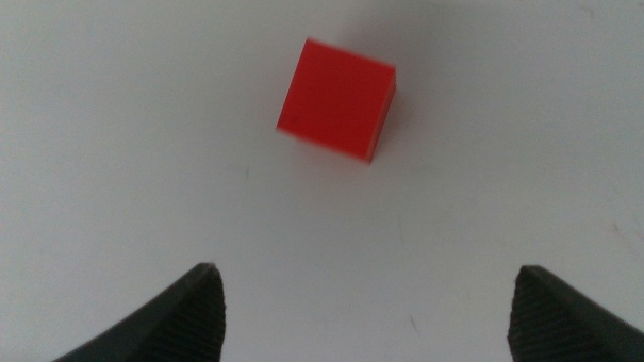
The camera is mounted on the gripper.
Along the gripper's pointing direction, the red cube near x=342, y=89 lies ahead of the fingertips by 15.2 cm.
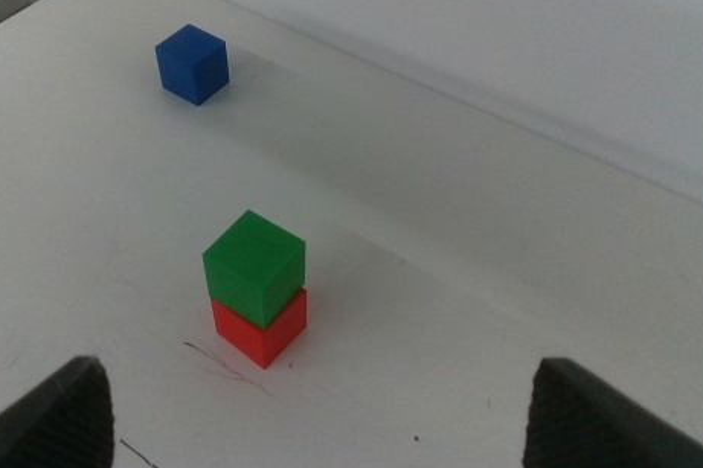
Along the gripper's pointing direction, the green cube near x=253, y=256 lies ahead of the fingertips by 31.3 cm.
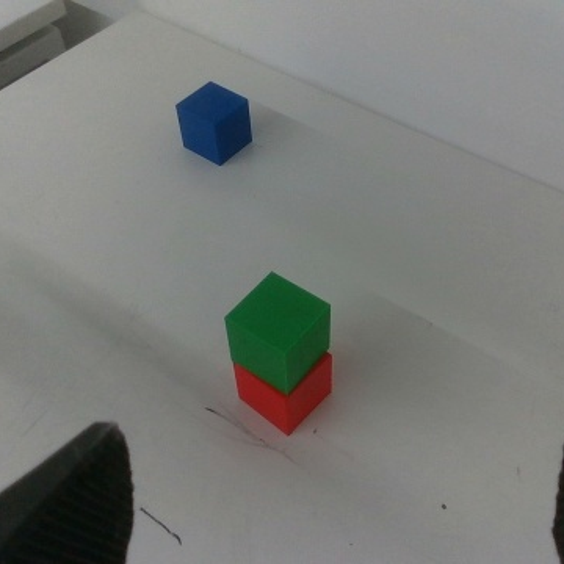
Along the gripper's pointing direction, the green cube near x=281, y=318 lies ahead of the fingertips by 31.5 cm.
